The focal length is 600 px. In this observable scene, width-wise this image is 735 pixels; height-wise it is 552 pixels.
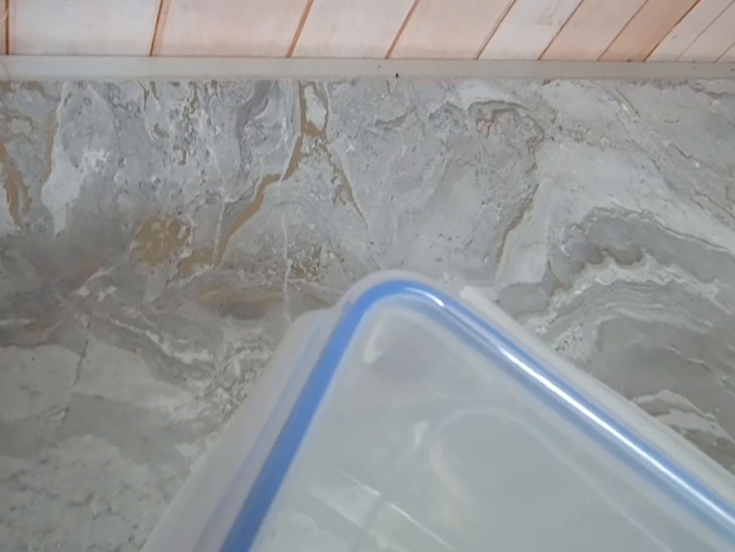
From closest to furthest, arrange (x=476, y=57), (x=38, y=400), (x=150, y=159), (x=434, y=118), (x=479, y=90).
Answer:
(x=38, y=400) → (x=150, y=159) → (x=434, y=118) → (x=479, y=90) → (x=476, y=57)

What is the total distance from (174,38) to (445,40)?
0.175m

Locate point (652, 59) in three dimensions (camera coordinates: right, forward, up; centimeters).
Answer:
(22.8, 53.7, 16.4)

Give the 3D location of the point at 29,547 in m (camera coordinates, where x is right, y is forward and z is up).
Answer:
(-0.091, 0.148, -0.068)

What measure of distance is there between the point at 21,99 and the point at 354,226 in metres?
0.137

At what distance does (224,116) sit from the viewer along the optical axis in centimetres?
25.4

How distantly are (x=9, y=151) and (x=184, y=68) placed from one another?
0.090 metres

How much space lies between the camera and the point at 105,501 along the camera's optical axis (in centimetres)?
16.2

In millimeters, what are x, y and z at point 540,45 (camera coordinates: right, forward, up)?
(114, 439, 147)

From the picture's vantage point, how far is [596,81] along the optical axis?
17.03 inches

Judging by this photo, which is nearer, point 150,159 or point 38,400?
point 38,400

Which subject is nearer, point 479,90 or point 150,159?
point 150,159

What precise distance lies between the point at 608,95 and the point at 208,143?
0.976ft

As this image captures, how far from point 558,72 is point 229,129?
0.276 metres

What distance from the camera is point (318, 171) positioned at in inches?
10.46

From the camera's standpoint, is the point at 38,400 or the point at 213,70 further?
the point at 213,70

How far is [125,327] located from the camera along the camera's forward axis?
0.189 meters

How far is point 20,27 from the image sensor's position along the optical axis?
23.0cm

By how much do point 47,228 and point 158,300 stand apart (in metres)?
0.043

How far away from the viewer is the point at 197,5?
0.270 metres

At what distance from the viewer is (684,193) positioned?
0.415 m

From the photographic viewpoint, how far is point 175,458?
6.99 inches

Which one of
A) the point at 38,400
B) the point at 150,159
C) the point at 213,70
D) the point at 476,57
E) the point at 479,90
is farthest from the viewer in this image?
the point at 476,57
